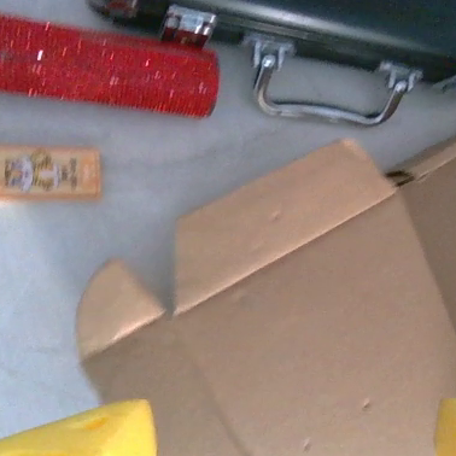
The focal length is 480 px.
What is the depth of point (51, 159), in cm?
25.4
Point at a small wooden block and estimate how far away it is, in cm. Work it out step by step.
Pixel: (12, 171)
Opposite edges: (38, 146), (38, 199)
Apparent size = 199 - 146 = 53 px
Actual size ≈ 2.8 cm
Depth = focal length · actual size / apparent size = 480 · 2.8 / 53 = 25.4 cm
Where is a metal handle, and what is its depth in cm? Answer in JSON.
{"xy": [269, 53], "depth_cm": 28.0}
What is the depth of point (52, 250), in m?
0.27
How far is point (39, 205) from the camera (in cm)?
26.5
